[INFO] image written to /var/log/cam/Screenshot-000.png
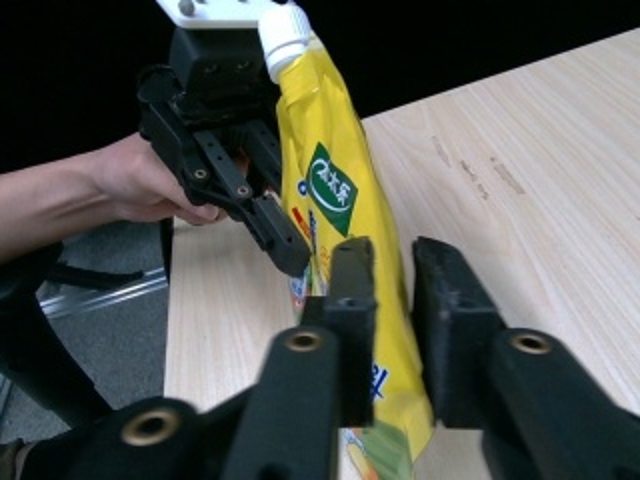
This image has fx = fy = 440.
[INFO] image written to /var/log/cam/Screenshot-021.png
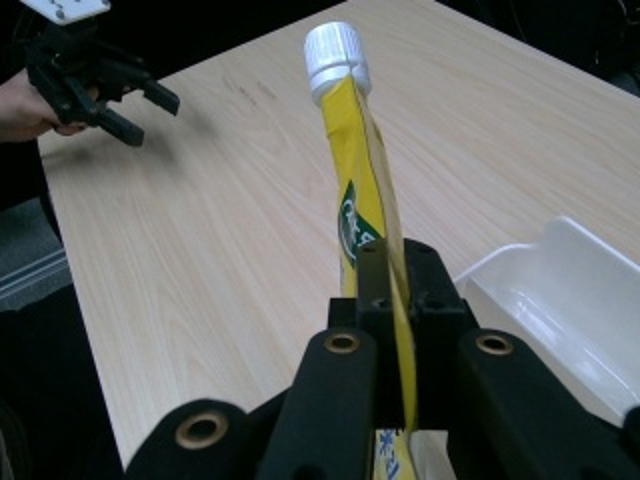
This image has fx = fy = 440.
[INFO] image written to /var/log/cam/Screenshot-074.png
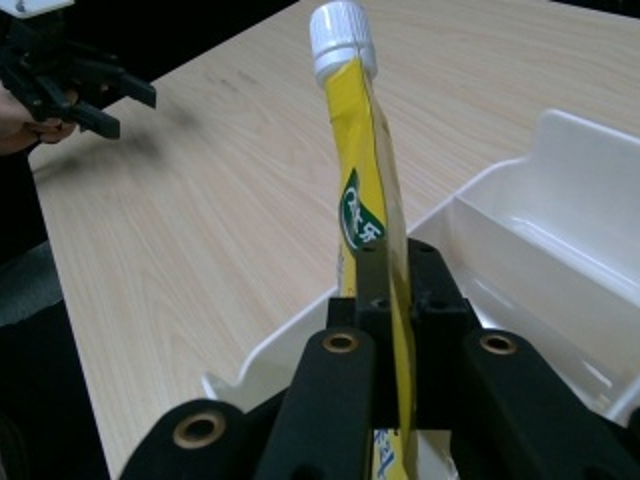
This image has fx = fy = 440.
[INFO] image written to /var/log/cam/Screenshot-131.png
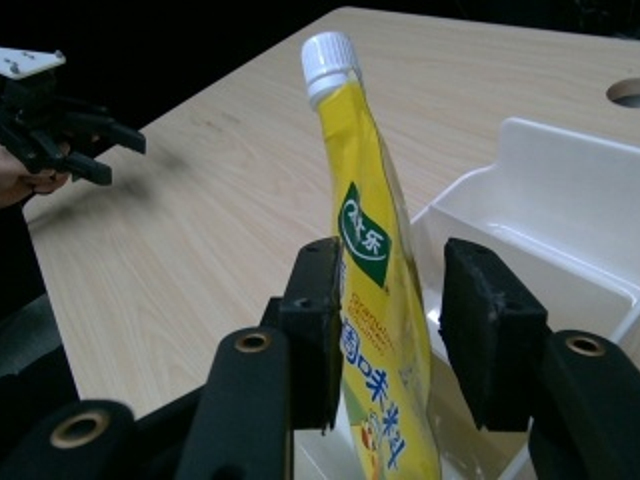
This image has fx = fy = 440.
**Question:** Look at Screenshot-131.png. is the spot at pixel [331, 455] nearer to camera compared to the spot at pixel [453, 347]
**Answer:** No.

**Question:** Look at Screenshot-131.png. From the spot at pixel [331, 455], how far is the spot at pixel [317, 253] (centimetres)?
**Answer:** 19.4 cm.

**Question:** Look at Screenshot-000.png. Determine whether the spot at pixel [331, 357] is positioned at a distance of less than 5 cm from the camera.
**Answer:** No.

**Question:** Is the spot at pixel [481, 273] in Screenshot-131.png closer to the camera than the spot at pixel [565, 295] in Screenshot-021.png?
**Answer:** Yes.

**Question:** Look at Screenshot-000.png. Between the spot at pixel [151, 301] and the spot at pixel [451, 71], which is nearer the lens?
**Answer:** The spot at pixel [451, 71].

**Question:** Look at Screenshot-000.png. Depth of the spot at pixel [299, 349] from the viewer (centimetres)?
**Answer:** 6.9 cm.

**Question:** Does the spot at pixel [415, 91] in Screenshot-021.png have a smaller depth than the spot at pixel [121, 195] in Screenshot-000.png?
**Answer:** No.

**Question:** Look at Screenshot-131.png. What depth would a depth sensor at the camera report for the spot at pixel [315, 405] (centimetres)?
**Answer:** 7.5 cm.

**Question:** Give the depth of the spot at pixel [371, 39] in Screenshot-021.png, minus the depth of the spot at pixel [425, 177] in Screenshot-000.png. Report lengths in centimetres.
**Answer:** 25.6 cm.

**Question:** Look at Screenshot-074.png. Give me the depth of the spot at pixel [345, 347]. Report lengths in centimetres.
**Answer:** 7.2 cm.

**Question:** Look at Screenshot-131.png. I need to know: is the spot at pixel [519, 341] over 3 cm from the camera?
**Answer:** Yes.

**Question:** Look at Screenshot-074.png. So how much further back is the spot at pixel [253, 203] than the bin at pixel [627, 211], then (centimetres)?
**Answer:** 18.3 cm.

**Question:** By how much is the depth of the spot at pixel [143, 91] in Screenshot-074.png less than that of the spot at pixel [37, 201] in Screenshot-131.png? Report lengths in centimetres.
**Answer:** 14.7 cm.

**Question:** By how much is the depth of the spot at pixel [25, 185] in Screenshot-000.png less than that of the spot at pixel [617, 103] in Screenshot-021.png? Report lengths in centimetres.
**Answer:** 11.7 cm.

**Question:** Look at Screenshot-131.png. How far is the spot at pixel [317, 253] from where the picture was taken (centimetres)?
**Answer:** 9.4 cm.

